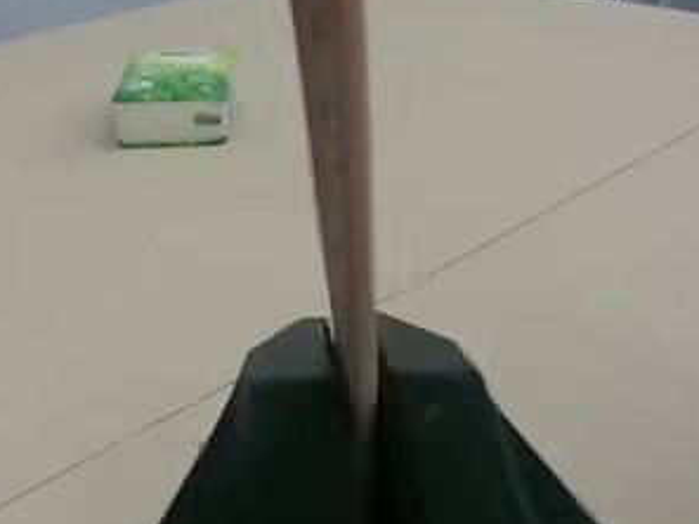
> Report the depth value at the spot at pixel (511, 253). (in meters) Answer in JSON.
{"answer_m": 0.374}
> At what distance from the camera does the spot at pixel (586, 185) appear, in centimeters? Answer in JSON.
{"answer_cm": 42.9}
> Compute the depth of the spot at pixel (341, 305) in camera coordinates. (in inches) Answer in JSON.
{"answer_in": 3.0}
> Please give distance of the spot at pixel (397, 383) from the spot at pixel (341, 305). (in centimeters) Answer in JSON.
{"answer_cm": 0.8}
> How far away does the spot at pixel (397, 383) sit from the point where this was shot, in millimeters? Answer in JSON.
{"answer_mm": 75}
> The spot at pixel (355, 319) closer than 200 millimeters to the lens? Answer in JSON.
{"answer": true}
